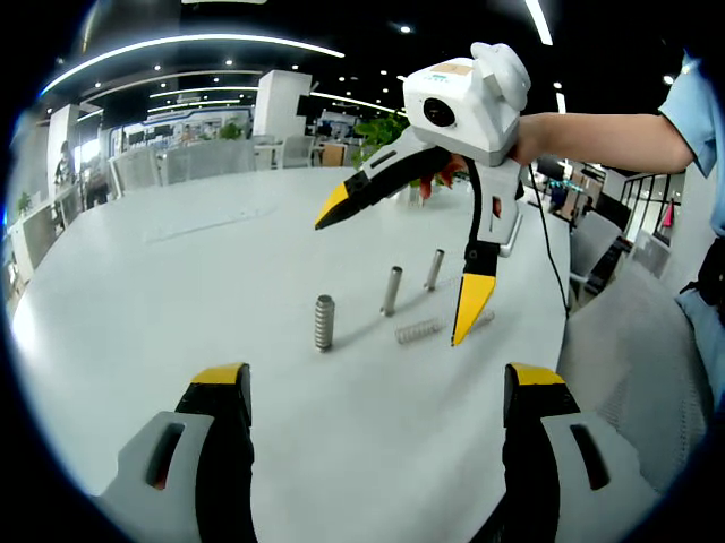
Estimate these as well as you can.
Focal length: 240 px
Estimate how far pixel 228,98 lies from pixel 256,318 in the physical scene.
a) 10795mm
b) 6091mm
b)

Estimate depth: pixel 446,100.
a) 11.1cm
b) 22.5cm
a)

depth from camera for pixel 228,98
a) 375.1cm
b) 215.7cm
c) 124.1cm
a)

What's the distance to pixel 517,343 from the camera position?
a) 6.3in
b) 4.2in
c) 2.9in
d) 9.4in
d)

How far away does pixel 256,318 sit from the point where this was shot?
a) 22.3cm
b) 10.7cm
a)

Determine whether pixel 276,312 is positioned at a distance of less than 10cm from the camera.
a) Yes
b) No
b)

